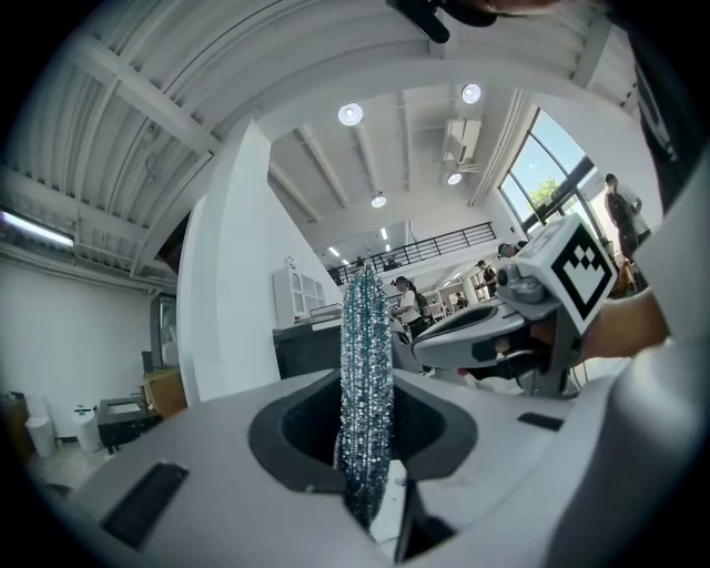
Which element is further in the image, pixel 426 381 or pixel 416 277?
pixel 416 277

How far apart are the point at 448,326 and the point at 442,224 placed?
6050mm

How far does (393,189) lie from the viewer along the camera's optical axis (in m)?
5.190

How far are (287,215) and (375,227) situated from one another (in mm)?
3507

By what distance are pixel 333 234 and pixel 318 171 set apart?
7.135 feet

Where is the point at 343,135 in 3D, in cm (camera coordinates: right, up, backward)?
(-35.2, 376.4, -337.2)

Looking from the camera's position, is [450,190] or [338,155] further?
[450,190]

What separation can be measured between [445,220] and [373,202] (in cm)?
254.6

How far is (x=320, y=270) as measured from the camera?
3.281 m

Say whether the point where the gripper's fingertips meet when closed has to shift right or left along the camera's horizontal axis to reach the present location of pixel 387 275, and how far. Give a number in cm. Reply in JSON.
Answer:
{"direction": "right", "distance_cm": 101.9}

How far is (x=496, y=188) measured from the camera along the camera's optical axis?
11.400 ft

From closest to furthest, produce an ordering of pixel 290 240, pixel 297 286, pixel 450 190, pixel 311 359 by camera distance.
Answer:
pixel 311 359, pixel 297 286, pixel 290 240, pixel 450 190

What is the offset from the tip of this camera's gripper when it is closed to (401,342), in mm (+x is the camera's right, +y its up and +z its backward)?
(191, -212, -610)

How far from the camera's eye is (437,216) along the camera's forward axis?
17.159 feet

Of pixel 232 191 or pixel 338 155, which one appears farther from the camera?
pixel 338 155

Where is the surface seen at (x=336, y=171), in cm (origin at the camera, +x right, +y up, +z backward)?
(-61.0, 335.9, -436.3)

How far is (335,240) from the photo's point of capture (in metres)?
5.765

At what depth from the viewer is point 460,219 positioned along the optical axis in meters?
4.898

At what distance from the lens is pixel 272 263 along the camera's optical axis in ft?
6.487

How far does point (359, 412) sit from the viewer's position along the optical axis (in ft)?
0.230

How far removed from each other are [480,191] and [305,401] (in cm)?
625.5

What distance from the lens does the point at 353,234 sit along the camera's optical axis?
5.682 metres

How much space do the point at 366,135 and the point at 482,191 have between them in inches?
149.34

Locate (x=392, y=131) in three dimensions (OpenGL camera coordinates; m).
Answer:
(0.910, 3.993, -3.377)

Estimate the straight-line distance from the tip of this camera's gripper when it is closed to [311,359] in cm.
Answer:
60.5

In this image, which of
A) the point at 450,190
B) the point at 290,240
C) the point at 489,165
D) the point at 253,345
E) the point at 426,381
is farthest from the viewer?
the point at 450,190

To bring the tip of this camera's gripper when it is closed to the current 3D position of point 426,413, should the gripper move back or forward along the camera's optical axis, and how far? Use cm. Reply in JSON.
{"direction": "back", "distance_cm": 5.5}
